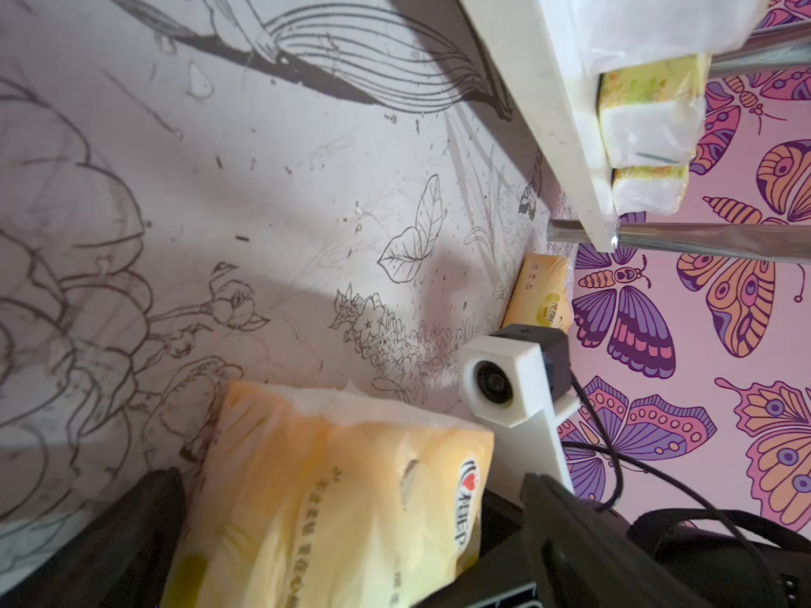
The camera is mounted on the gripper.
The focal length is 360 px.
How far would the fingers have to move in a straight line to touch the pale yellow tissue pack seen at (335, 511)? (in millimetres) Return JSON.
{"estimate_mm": 20}
